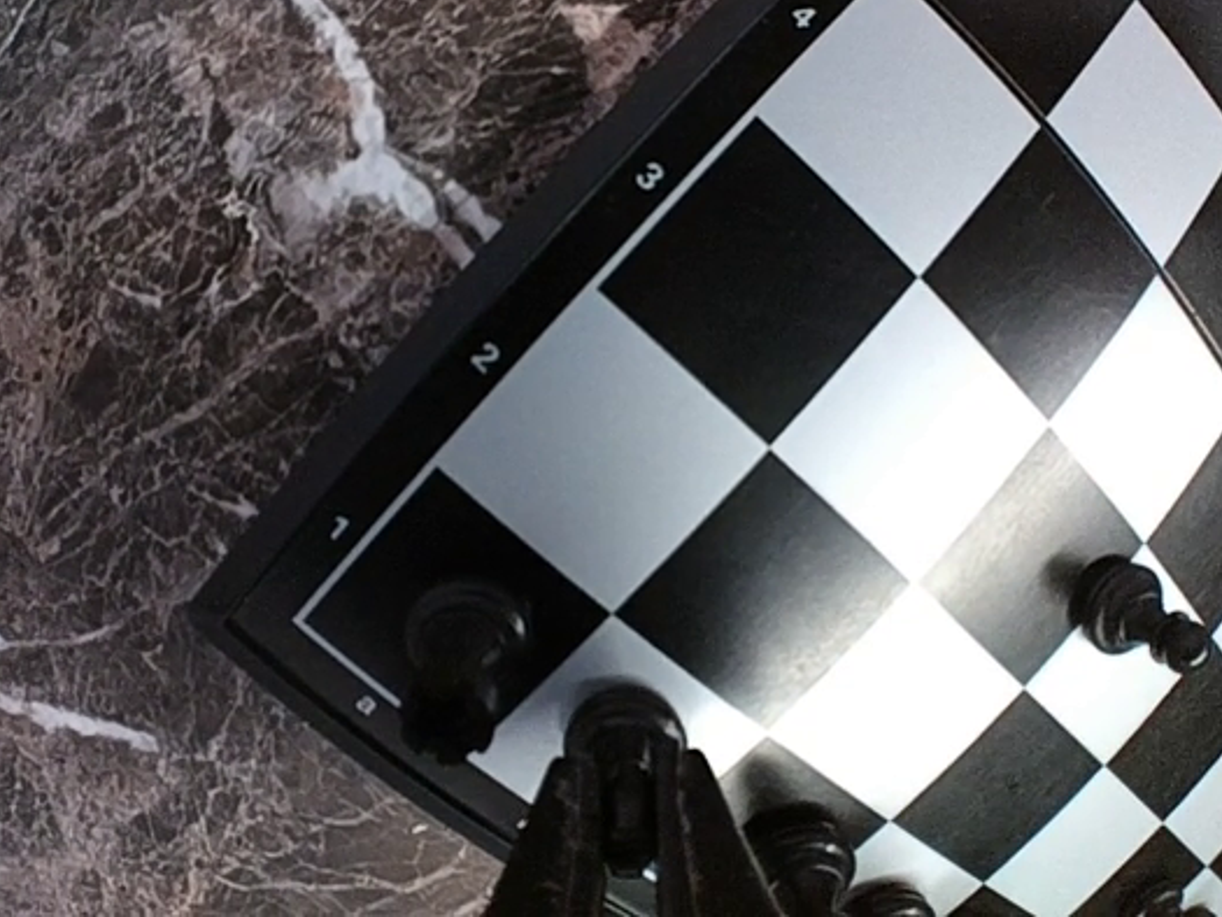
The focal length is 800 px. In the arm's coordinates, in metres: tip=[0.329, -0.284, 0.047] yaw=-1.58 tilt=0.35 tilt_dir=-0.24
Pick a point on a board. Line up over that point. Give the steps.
Board: pixel (948, 289)
Where the gripper would land: (630, 785)
Gap right in the picture ~ 0.047 m
Gap up in the picture ~ 0.061 m
Picture right, in the arm's axes = (cos(yaw), sin(yaw)) = (cos(-1.58), sin(-1.58)) = (-0.009, -1.000)
Picture up, in the arm's axes = (-sin(yaw), cos(yaw)) = (1.000, -0.009)
Move = gap right * picture right + gap up * picture up = 0.047 * (-0.009, -1.000) + 0.061 * (1.000, -0.009) = (0.061, -0.048) m
New position = tip + move = (0.329, -0.284) + (0.061, -0.048) = (0.390, -0.332) m
Distance to move = sqrt(0.061**2 + (-0.048)**2) = 0.078 m
Already lined up (within 0.02 m)? 0.078 >= 0.02, so no
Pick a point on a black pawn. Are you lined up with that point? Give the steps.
Black pawn: pixel (1120, 613)
Where the gripper would land: (630, 785)
Gap right in the picture ~ 0.079 m
Gap up in the picture ~ 0.012 m
Picture right, in the arm's axes = (cos(yaw), sin(yaw)) = (cos(-1.58), sin(-1.58)) = (-0.009, -1.000)
Picture up, in the arm's axes = (-sin(yaw), cos(yaw)) = (1.000, -0.009)
Move = gap right * picture right + gap up * picture up = 0.079 * (-0.009, -1.000) + 0.012 * (1.000, -0.009) = (0.011, -0.079) m
New position = tip + move = (0.329, -0.284) + (0.011, -0.079) = (0.340, -0.363) m
Distance to move = sqrt(0.011**2 + (-0.079)**2) = 0.080 m
Lined up (within 0.02 m)? 0.080 >= 0.02, so no
